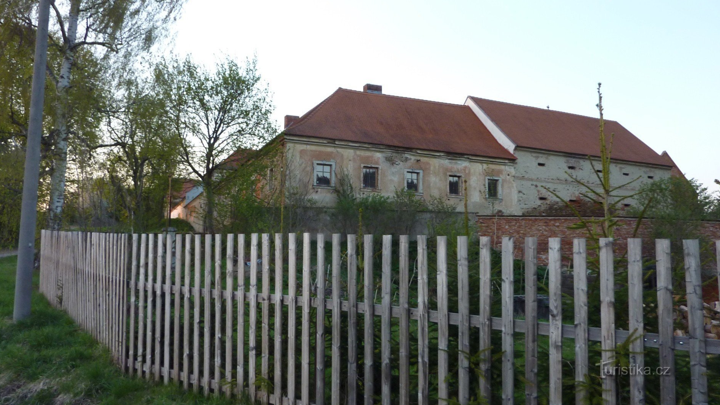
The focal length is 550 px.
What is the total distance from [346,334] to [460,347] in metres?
1.09

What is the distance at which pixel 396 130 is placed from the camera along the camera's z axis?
30.2 meters

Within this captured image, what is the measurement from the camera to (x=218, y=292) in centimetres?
482

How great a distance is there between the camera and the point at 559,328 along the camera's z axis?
9.39 ft

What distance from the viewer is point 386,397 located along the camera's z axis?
11.8 ft

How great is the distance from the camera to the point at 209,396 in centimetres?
473

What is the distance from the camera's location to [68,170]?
15.7 m

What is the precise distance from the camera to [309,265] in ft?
13.3

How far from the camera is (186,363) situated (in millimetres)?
5012

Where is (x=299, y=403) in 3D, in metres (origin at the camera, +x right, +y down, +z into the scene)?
(-0.45, 1.51, 4.14)

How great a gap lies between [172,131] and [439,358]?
16799 mm

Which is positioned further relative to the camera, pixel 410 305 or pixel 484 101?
pixel 484 101

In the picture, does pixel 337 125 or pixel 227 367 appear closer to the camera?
pixel 227 367

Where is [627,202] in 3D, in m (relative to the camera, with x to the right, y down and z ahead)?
(16.64, -0.01, 34.47)

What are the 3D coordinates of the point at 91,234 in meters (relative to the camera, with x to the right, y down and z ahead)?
(-3.59, 0.43, 7.41)

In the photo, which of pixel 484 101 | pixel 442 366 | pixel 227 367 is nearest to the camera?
pixel 442 366

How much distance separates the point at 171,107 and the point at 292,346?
74.4 ft

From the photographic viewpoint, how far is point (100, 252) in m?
6.89

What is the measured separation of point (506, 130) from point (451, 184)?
5.83 metres

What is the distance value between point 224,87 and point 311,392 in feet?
77.1

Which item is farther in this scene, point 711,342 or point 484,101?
point 484,101

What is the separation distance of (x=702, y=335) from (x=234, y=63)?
25.7m

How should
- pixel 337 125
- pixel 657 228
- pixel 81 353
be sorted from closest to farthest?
pixel 81 353, pixel 657 228, pixel 337 125
